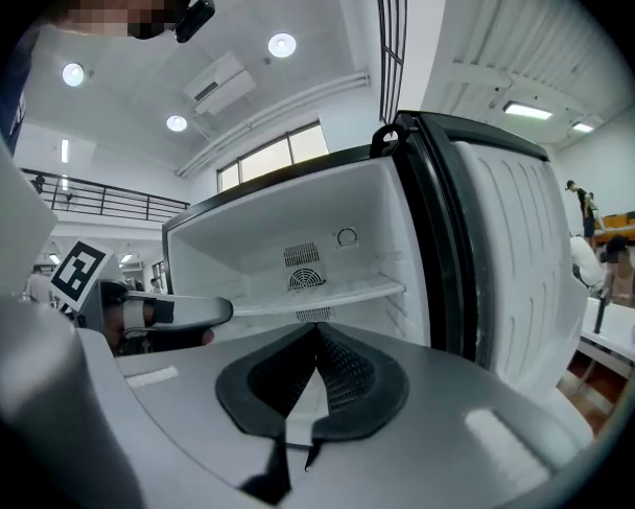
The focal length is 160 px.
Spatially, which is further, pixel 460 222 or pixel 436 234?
pixel 436 234

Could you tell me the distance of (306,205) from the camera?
9.31 inches

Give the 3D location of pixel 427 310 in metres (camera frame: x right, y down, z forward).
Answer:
(0.119, 0.062, 0.146)

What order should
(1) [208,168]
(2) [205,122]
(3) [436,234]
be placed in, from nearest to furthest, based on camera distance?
(3) [436,234]
(2) [205,122]
(1) [208,168]

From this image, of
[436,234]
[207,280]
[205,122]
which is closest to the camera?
[436,234]

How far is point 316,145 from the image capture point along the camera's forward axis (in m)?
3.29

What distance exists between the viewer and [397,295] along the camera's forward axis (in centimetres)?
21.5

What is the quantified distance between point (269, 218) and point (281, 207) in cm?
4.8

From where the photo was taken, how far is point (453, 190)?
9.6cm

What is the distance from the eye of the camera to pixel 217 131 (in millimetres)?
3293

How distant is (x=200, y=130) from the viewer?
295.7 cm

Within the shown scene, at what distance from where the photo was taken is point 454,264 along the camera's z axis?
10.5 centimetres

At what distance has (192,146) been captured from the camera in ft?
11.89

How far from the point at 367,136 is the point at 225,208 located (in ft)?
11.62

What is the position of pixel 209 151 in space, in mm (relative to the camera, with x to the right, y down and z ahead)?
(-3160, -2994, 3535)

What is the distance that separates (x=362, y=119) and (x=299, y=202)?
3.79m

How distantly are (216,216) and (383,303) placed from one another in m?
0.36

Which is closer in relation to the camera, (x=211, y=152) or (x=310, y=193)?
(x=310, y=193)

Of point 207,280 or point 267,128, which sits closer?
point 207,280

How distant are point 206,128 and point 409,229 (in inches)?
216.93

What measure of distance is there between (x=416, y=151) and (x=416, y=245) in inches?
3.62

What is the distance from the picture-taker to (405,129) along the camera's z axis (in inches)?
4.30

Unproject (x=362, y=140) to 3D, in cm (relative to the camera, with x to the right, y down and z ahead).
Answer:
(91.7, -227.1, 266.8)
